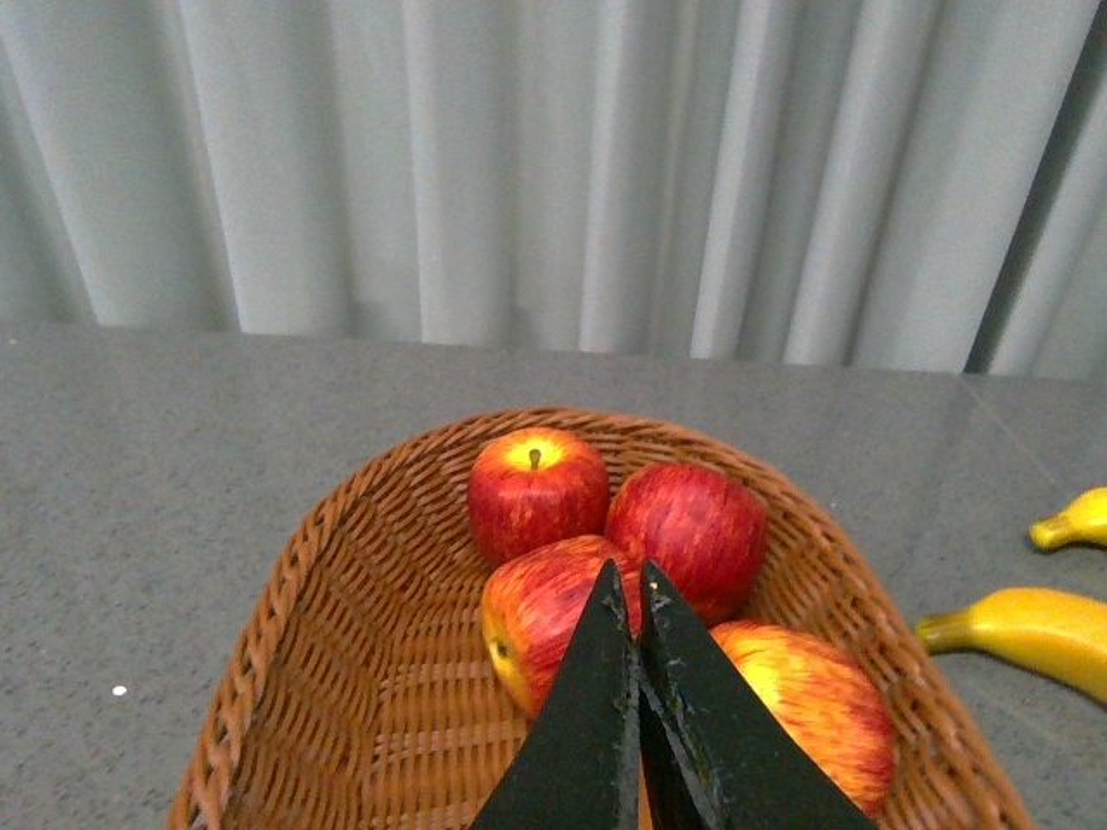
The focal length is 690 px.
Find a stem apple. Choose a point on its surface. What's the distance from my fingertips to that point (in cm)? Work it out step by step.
Where the fingertips would meet: at (623, 550), depth ≈ 10.2 cm
Stem apple: at (538, 491), depth ≈ 29.7 cm
Ahead = object depth - fingertip depth = 29.7 - 10.2 = 19.5 cm
Right of the fingertips ≈ -1.6 cm
Down from the fingertips ≈ 1.0 cm
Total distance = √(ahead² + right² + down²) = √(19.5² + (-1.6)² + 1.0²) = 19.6 cm
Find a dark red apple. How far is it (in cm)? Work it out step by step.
Position in the image: (689, 531)
Edge pixels: (634, 474), (755, 579)
Span in the image = √((755 - 634)² + (579 - 474)²) = 160 px
Real span ≈ 6.6 cm
Distance from the camera = focal length · real span / span in the image = 690 · 6.6 / 160 = 28.5 cm
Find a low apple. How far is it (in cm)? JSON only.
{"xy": [538, 623], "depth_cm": 24.2}
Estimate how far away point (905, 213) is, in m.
0.569
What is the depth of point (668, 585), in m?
0.094
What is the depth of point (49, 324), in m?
0.627
